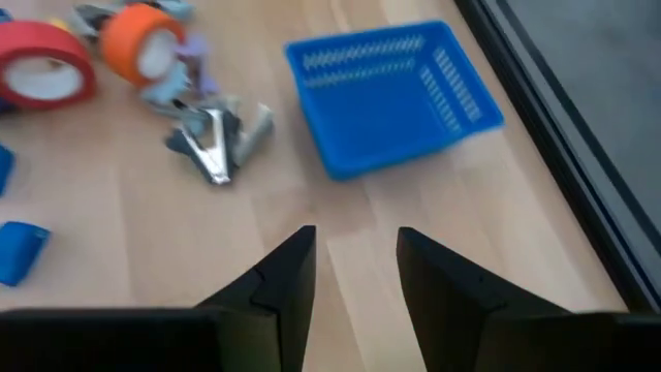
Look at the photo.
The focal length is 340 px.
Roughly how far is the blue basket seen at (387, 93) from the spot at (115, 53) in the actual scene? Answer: 0.229 meters
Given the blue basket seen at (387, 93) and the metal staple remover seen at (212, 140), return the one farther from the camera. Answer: the blue basket
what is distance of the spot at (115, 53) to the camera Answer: 0.242 meters
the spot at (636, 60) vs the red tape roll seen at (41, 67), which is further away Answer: the spot at (636, 60)
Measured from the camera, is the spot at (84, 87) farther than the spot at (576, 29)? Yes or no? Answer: no
